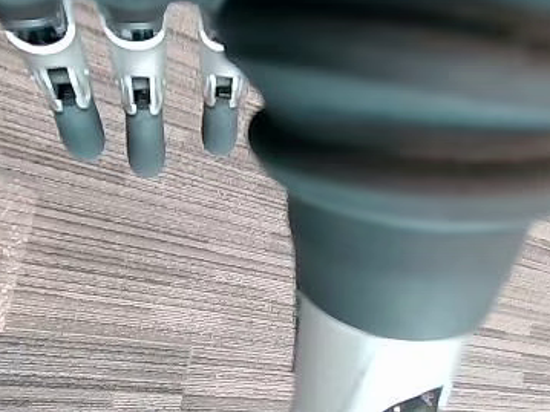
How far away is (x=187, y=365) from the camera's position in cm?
63.9

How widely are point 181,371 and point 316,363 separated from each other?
0.606m

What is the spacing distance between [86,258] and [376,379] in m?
0.554

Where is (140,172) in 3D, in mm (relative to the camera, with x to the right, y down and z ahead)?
(-59, -15, 199)

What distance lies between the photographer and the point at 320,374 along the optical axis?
0.080 metres

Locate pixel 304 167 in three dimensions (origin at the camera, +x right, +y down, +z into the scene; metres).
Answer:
(0.004, -0.005, 0.064)

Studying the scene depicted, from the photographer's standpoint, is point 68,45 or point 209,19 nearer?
point 209,19

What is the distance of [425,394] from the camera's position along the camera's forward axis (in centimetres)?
7.8

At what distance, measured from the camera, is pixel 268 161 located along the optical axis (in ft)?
0.227

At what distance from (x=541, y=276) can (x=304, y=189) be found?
1.193 metres

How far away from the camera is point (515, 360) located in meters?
1.058

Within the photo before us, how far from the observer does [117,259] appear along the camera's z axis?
586 millimetres

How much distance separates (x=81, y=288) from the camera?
561 mm

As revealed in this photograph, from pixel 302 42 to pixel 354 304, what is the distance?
38 millimetres

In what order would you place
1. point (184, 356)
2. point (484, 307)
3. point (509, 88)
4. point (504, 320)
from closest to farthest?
point (509, 88) < point (484, 307) < point (184, 356) < point (504, 320)

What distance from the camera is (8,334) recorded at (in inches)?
20.20

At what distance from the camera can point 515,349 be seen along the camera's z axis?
1057mm

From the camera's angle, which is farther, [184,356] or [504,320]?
[504,320]

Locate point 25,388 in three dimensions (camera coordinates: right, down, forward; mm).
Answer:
(-305, 222, 521)

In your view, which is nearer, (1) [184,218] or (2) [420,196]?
(2) [420,196]

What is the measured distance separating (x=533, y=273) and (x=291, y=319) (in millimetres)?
633

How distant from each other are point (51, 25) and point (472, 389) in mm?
1070

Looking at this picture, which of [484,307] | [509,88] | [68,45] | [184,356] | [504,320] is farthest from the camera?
[504,320]
